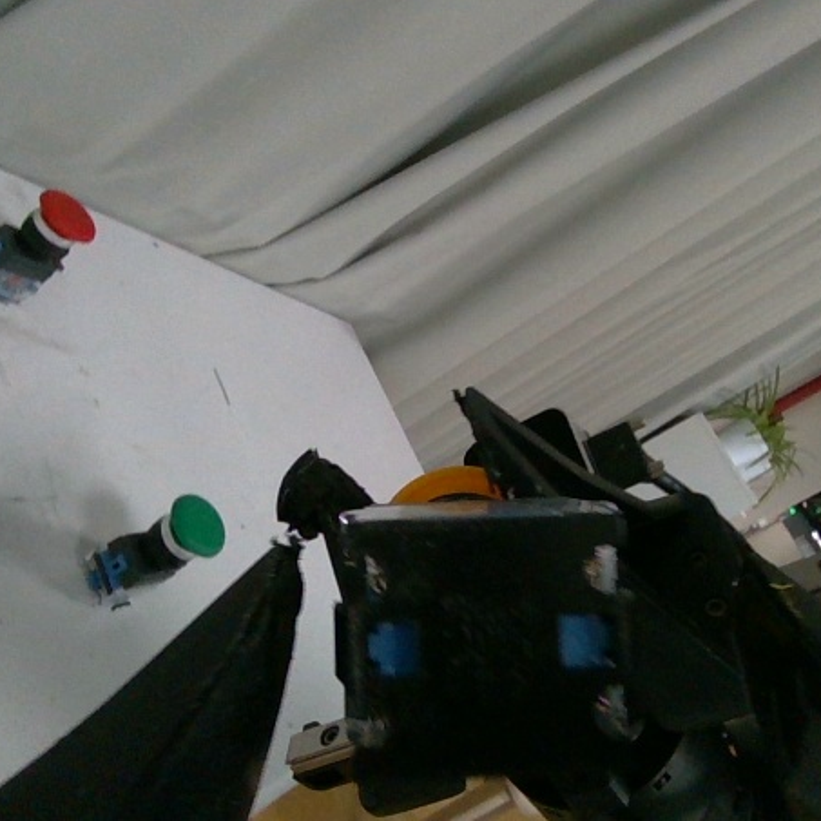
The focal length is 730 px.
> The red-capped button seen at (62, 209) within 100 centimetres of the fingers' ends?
yes
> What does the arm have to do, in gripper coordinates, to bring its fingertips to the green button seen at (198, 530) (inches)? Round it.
left: 6 inches, down: 8 inches and forward: 9 inches
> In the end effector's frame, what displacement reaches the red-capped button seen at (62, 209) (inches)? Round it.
left: 10 inches, down: 2 inches and forward: 14 inches
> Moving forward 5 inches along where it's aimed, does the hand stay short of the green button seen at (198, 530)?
yes
